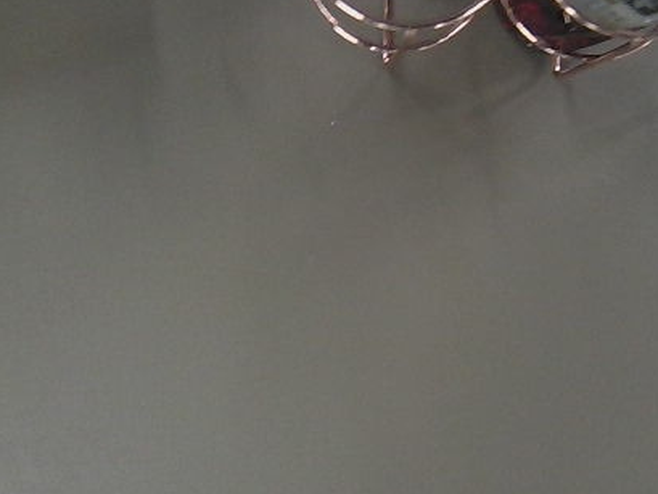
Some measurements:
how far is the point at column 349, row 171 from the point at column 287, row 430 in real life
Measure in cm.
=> 15.2
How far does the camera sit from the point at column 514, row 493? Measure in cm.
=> 43.1
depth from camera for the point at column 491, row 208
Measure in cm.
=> 41.9
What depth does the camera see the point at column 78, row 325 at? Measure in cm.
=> 42.6
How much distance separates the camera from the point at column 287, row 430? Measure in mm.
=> 430
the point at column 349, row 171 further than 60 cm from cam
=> No
